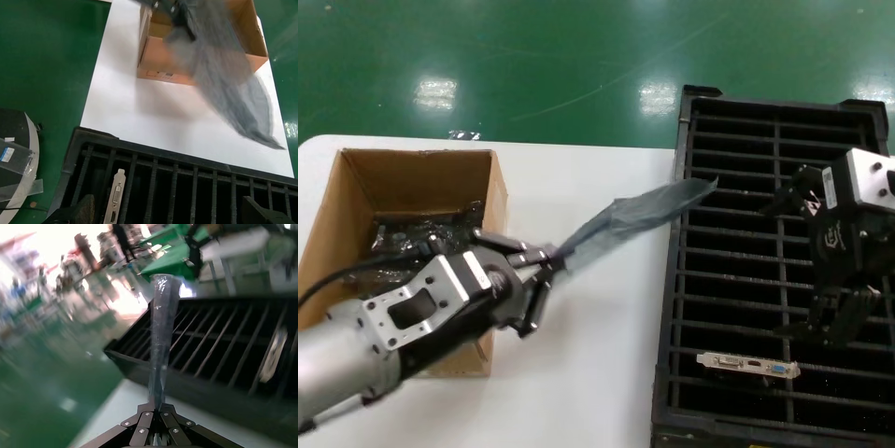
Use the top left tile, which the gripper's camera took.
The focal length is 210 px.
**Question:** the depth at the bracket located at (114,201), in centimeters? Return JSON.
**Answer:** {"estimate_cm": 34.9}

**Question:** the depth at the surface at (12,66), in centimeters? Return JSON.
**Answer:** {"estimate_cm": 130.0}

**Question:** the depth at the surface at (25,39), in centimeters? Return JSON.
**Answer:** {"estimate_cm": 140.6}

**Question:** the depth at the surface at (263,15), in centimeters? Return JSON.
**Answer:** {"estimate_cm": 213.3}

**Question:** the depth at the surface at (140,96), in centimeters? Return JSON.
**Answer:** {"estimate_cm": 58.1}

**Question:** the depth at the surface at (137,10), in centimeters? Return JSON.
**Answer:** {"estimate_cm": 72.2}

